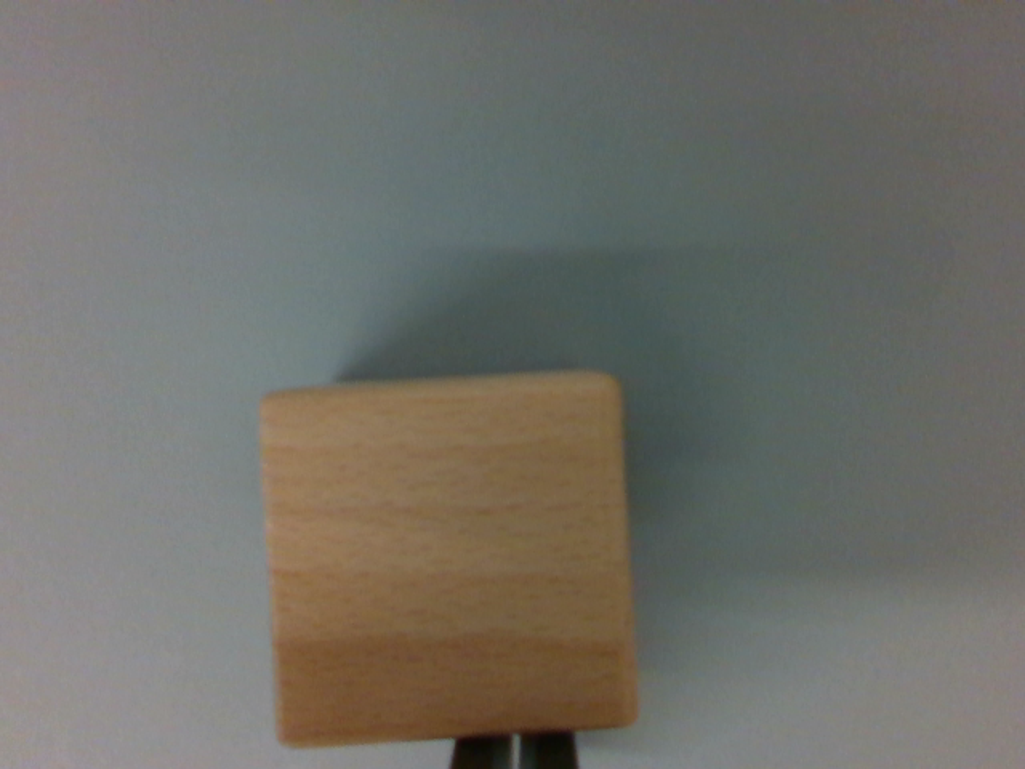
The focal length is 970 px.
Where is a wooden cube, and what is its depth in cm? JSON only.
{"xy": [446, 513], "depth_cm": 11.7}
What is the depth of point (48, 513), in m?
0.16
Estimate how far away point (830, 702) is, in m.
0.16
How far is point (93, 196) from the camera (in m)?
0.16
